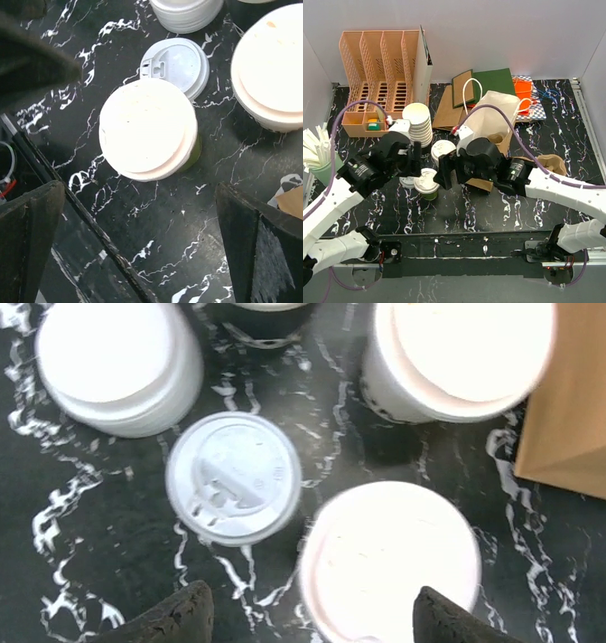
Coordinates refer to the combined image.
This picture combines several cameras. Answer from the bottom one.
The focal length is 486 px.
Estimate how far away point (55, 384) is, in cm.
27.2
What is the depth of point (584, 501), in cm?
36.2
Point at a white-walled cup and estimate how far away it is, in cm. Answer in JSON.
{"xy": [456, 338], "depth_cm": 22.2}
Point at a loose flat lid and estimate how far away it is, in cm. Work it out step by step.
Position in the image: (232, 479)
Endpoints: (165, 479), (301, 479)
Apparent size = 301 - 165 = 136 px
Real size ≈ 8.8 cm
Distance from the camera = focal length * real size / apparent size = 486 * 8.8 / 136 = 31.4 cm
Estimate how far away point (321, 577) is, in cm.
22.0
